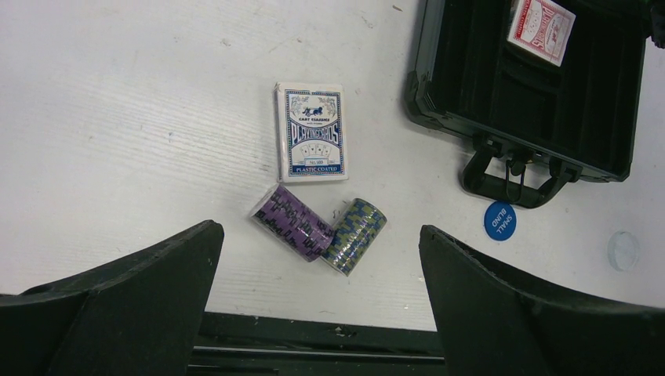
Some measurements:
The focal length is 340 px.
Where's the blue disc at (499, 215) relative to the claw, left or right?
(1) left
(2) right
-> (2) right
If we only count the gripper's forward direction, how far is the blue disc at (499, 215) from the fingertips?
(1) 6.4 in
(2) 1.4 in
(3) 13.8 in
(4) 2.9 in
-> (1) 6.4 in
